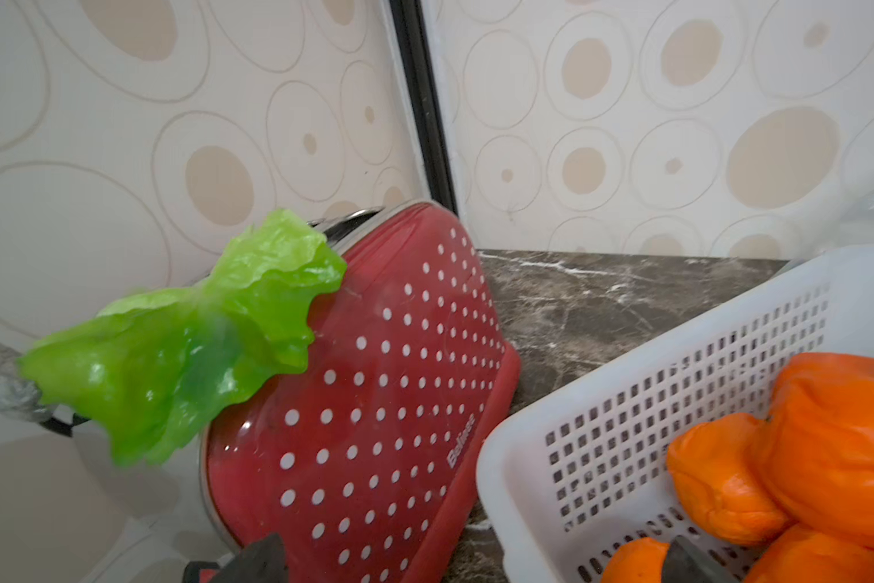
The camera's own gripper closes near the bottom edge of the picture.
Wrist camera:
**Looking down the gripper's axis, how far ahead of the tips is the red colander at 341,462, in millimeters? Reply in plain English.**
Depth-wise, along the approach, the red colander at 341,462 lies in front of the fingers by 77 millimeters.

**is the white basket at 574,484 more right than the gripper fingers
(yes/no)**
yes

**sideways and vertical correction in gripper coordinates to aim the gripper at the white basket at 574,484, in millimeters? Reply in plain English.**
To line the gripper up with the white basket at 574,484 in its own frame, it should move 64 millimeters right and 90 millimeters down.

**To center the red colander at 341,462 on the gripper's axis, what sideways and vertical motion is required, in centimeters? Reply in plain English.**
In the gripper frame, pointing the fingers straight at the red colander at 341,462 calls for a shift of 6.1 centimeters left and 4.3 centimeters down.

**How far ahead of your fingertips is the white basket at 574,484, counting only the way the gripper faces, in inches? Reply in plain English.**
To be level with the white basket at 574,484, the gripper must still advance 4.4 inches.

